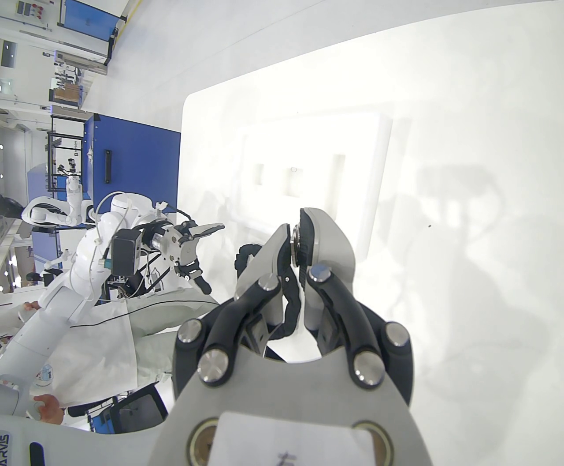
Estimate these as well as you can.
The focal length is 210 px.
What's the distance from my viewpoint to the surface at <130, 230>? (in centimetres) A rough figure will do. Tell me briefly. Estimated at 32 cm.
Depth difference? the surface at <196, 229> vs. the surface at <411, 123>. (in centimetres) A rough figure will do. Tell me briefly. I'd say 14 cm.
For the surface at <150, 403> and the surface at <283, 91>, whose distance to the camera is larger? Tell me briefly. It would be the surface at <150, 403>.
